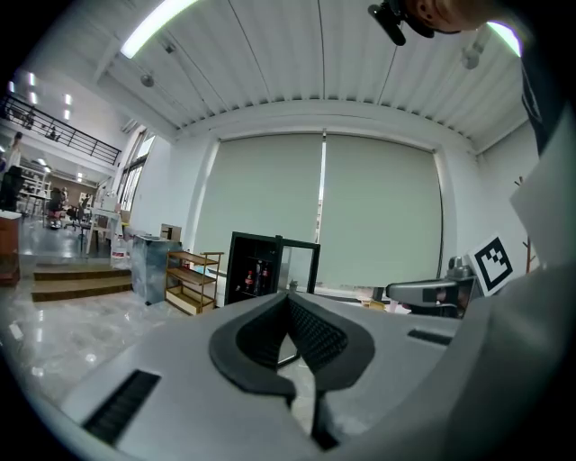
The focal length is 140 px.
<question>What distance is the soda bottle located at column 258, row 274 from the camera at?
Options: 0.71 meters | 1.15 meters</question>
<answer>1.15 meters</answer>
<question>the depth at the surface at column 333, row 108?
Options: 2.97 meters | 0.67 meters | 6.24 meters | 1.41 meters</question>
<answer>1.41 meters</answer>
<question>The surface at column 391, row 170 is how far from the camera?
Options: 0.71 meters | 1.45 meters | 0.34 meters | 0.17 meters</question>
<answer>1.45 meters</answer>
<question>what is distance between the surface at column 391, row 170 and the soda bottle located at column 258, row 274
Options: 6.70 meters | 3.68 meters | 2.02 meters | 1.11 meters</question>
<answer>2.02 meters</answer>
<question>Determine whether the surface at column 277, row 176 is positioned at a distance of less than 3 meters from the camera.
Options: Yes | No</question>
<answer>Yes</answer>
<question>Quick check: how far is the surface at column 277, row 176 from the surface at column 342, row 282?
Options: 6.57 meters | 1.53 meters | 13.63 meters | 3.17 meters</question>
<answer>1.53 meters</answer>
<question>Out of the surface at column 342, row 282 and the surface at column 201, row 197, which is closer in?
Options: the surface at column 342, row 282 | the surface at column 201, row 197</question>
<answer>the surface at column 342, row 282</answer>
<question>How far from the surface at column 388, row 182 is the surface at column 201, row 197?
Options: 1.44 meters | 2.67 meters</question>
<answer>2.67 meters</answer>
